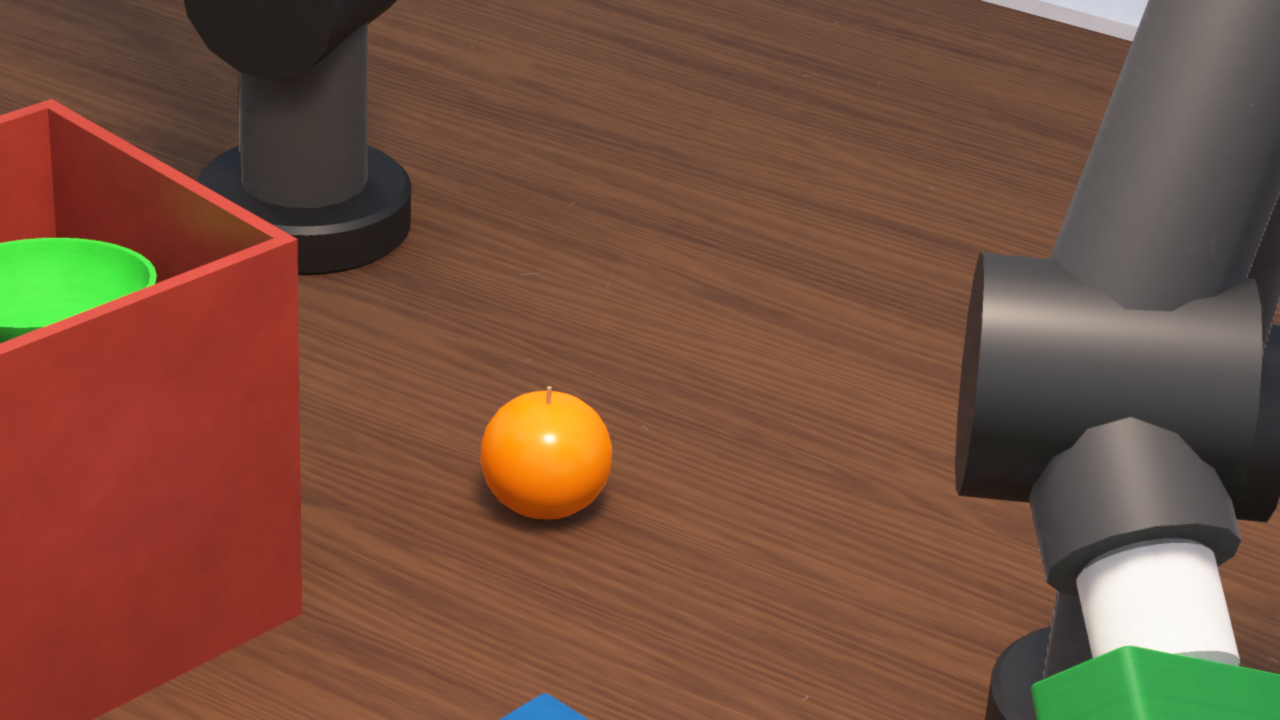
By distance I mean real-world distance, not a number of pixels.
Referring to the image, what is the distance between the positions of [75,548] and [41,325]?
105 mm

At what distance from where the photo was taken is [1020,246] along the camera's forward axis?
1.76 metres

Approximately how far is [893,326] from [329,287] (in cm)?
35.6

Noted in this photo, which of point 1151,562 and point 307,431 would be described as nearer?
point 1151,562

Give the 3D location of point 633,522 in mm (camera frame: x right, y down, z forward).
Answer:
(-4, 90, 1457)

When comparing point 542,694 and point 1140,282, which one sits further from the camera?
point 542,694

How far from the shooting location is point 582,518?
57.38 inches

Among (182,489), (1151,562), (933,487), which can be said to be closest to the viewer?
(1151,562)

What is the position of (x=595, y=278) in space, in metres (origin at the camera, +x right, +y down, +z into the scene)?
(-0.029, -0.052, 1.693)

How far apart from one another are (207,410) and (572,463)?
0.23 metres

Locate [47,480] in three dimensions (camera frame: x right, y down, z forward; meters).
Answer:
(-0.269, 0.055, 1.201)

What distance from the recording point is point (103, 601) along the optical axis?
125.8cm

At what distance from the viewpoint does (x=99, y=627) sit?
4.144ft

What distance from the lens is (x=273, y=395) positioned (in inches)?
50.67

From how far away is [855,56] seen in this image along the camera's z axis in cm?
201.6

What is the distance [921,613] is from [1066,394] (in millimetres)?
481

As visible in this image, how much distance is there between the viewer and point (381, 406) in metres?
1.55

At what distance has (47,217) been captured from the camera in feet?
4.57

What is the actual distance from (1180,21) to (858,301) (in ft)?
2.44

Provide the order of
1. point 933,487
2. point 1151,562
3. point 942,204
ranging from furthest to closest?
point 942,204 > point 933,487 > point 1151,562

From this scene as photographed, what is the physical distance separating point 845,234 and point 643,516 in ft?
1.22

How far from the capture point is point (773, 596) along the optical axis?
1.40 m
